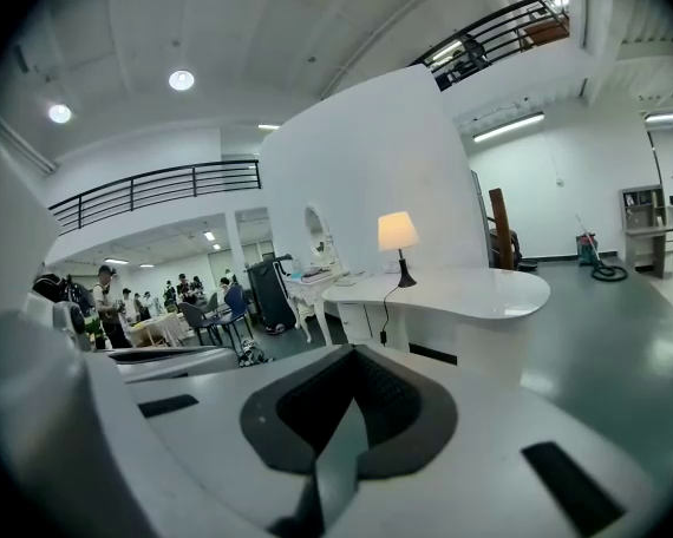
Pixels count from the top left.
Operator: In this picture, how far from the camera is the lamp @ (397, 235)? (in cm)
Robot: 76.8 cm, roughly.
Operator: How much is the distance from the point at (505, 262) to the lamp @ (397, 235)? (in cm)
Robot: approx 194.4 cm
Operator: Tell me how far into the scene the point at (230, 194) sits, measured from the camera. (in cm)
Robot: 366.8 cm.
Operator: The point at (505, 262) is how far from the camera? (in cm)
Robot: About 161.7 cm from the camera.
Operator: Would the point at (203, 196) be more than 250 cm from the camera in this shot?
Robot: yes
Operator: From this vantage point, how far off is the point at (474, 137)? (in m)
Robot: Somewhere near 1.925 m.
